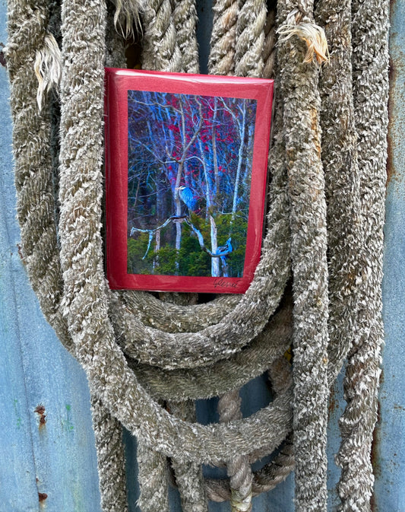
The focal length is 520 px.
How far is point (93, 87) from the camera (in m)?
0.391
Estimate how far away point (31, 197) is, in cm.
41.3
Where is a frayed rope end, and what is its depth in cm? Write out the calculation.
Location: (47, 68)
Edges: (39, 112), (52, 34)
Size in pixels = √((52 - 39)² + (112 - 34)²) = 79 px
Actual size ≈ 6.1 cm
Distance = focal length × actual size / size in pixels = 520 × 6.1 / 79 = 40.2 cm
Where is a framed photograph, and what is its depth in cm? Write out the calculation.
Location: (185, 179)
Edges: (181, 290), (188, 74)
Size in pixels = √((188 - 181)² + (290 - 74)²) = 216 px
Actual size ≈ 17.9 cm
Distance = focal length × actual size / size in pixels = 520 × 17.9 / 216 = 43.1 cm
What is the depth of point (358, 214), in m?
0.426
